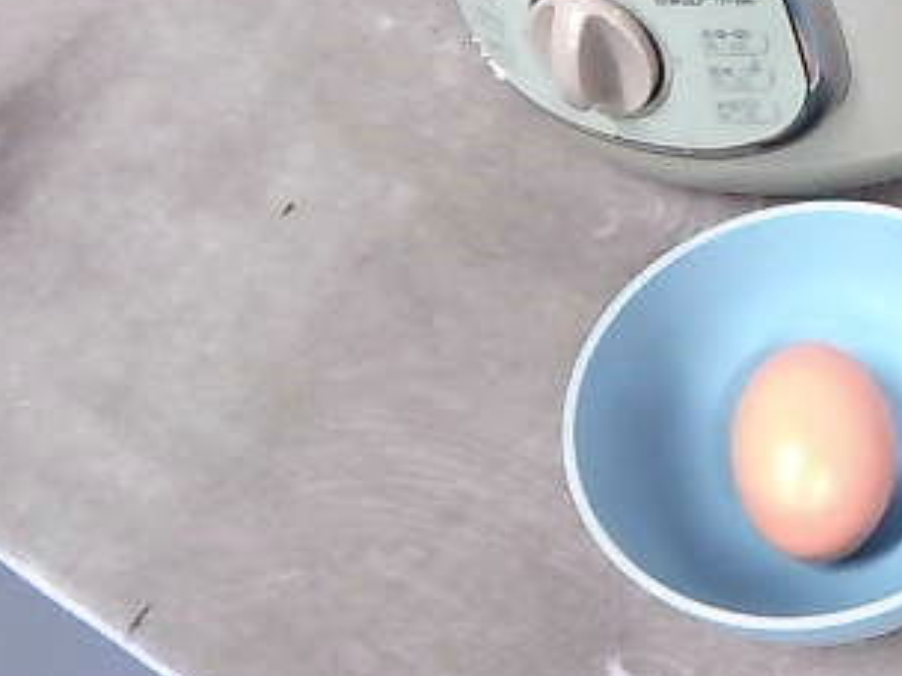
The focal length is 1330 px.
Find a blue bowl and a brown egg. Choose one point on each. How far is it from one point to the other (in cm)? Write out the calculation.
Blue bowl: pixel (873, 280), depth ≈ 36.2 cm
Brown egg: pixel (814, 434), depth ≈ 33.9 cm
Gap across the image ≈ 4.7 cm
Depth gap = 36.2 − 33.9 = 2.3 cm
Distance = √(gap across the image² + depth gap²) = √(4.7² + 2.3²) = 5.2 cm
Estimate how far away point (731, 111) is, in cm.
36.3
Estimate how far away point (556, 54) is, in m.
0.36
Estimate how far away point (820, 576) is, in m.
0.35
